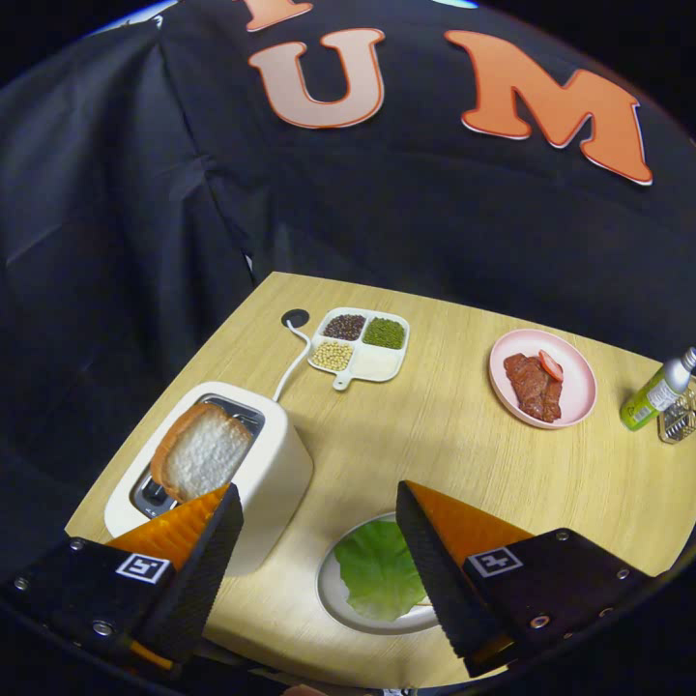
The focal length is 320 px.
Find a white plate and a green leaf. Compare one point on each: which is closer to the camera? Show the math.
White plate: at (375, 363), depth ≈ 49.0 cm
Green leaf: at (380, 576), depth ≈ 25.8 cm
Compare the depths: 25.8 < 49.0
Closer to the camera: green leaf
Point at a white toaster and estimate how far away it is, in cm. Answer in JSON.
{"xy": [273, 475], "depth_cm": 25.4}
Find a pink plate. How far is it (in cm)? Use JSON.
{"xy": [526, 341], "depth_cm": 48.0}
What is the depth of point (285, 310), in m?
0.640
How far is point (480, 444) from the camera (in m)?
0.384
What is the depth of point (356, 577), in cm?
26.3
